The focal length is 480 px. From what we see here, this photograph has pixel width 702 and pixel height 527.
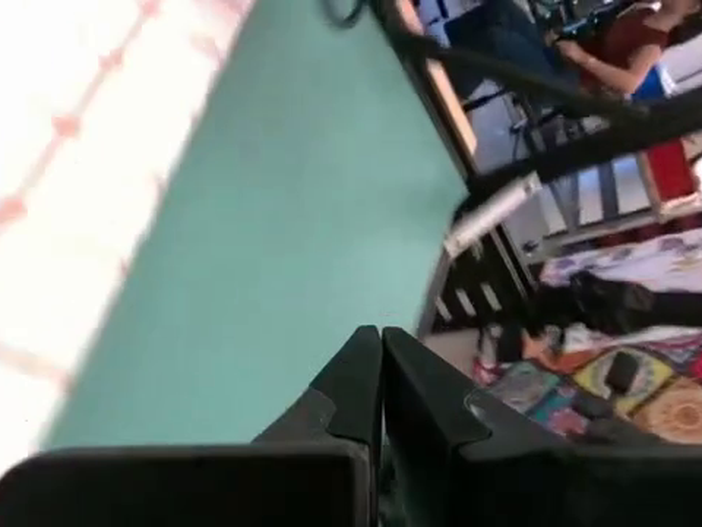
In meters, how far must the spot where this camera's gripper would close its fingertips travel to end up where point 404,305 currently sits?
0.368

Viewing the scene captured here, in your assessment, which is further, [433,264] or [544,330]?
[544,330]

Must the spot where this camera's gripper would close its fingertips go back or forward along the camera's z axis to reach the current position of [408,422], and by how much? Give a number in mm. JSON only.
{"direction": "back", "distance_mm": 29}

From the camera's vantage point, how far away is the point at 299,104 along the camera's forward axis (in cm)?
40.7

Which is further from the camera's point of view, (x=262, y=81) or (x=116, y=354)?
(x=262, y=81)

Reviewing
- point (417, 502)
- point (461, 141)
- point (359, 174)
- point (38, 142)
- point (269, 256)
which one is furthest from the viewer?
point (461, 141)

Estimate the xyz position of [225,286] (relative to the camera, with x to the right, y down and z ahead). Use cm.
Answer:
(-7.8, 1.4, 29.4)

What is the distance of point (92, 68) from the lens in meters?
0.252

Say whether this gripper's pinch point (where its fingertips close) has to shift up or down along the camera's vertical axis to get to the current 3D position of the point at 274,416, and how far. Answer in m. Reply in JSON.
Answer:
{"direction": "down", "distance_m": 0.078}

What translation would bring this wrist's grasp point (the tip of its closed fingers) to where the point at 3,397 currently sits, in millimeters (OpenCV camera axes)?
(-148, 34, 76)

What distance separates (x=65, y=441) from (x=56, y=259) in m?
0.082

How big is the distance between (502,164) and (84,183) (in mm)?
587

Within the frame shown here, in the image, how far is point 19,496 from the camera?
0.116ft

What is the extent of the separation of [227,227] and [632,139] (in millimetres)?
553

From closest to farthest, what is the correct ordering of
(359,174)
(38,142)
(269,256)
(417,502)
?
1. (417,502)
2. (38,142)
3. (269,256)
4. (359,174)

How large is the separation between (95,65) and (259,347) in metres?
0.189

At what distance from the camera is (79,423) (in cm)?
20.6

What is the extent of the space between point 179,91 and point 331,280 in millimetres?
177

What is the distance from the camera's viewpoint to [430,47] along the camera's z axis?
61.0 centimetres

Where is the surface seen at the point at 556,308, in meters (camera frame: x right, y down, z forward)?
(0.345, 0.075, 0.805)

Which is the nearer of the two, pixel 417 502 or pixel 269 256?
pixel 417 502

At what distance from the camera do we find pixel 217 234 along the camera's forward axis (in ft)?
0.980

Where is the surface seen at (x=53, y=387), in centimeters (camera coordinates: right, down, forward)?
(-13.1, 5.4, 20.1)

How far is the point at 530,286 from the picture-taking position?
2.630 feet

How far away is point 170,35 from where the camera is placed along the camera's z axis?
0.303m

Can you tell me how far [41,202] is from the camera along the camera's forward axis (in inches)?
8.48

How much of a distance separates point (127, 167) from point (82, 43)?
0.071 m
